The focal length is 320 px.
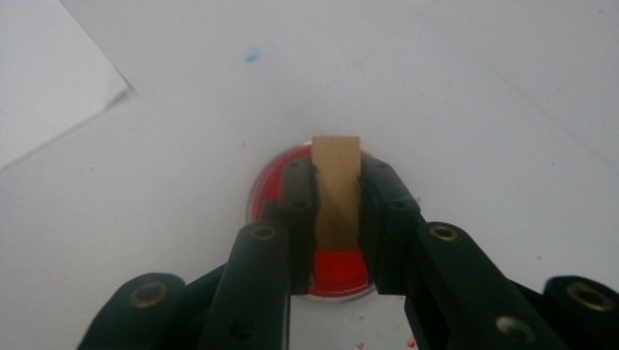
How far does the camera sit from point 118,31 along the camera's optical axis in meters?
0.190

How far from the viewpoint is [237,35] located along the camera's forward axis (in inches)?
7.83

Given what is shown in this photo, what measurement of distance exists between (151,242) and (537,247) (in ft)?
0.680

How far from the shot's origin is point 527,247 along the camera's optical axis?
0.177 meters

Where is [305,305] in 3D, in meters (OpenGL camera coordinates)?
(-0.001, -0.063, -0.152)

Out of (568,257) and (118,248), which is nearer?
(118,248)

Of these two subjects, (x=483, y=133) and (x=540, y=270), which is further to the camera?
(x=483, y=133)

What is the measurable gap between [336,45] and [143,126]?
0.127 m

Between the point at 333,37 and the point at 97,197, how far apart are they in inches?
6.56

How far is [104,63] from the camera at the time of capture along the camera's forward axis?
0.182 meters

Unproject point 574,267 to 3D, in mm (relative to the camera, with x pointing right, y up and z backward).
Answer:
(148, -52, -176)

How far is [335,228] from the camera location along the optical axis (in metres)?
0.098

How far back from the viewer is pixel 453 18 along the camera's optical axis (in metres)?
0.227

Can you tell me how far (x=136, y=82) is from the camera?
18.0cm

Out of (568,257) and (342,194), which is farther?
(568,257)

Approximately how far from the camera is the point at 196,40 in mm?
194

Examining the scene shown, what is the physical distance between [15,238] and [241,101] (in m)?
0.127
